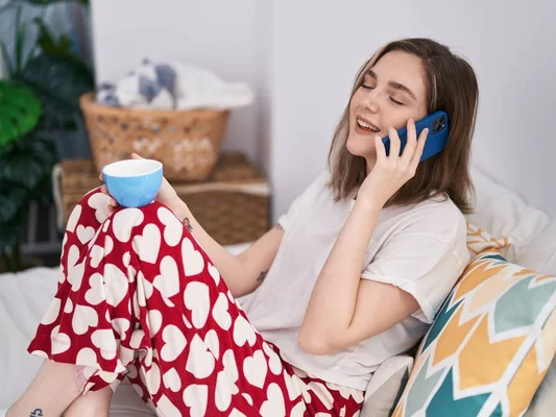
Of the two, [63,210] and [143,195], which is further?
[63,210]

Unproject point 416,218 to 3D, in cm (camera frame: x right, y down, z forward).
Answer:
(26, 2, 122)

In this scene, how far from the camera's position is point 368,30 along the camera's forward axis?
2.16 meters

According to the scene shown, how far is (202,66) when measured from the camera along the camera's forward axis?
2.75 m

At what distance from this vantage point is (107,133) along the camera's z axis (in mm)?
2315

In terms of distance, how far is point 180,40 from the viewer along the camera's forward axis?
270cm

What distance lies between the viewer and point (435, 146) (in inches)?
49.9

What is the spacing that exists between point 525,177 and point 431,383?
26.5 inches

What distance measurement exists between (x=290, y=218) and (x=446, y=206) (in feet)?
1.35

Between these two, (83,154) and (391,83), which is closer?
(391,83)

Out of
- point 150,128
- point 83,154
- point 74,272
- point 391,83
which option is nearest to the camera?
point 74,272

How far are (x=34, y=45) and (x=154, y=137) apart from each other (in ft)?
3.33

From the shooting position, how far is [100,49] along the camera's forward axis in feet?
8.56

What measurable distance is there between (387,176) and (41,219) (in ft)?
8.61

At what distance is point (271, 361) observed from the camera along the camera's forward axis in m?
1.19

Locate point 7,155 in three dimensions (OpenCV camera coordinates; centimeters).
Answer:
(-102, -20, 251)

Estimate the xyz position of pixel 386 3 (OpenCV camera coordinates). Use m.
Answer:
(0.34, -0.63, 2.06)

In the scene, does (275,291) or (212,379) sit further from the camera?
(275,291)

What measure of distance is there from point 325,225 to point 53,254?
6.60 ft

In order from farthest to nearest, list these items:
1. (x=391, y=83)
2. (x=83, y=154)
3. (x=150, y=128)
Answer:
(x=83, y=154) → (x=150, y=128) → (x=391, y=83)

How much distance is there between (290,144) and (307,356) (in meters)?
1.40

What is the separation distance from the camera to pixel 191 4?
2675 millimetres

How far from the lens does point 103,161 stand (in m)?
2.38
